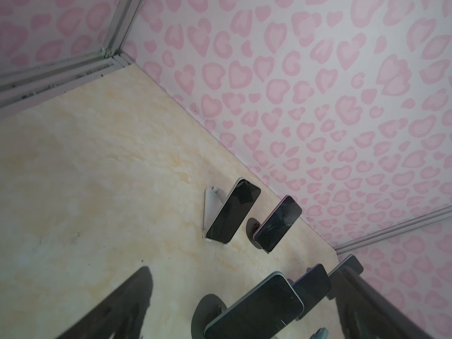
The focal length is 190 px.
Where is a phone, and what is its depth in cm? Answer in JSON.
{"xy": [284, 214], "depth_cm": 51.4}
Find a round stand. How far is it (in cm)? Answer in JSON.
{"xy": [211, 306], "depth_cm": 35.8}
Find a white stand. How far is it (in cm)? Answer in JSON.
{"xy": [215, 195], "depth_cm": 49.8}
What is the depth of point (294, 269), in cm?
61.9
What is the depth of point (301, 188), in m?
0.785
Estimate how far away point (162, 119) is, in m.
0.506
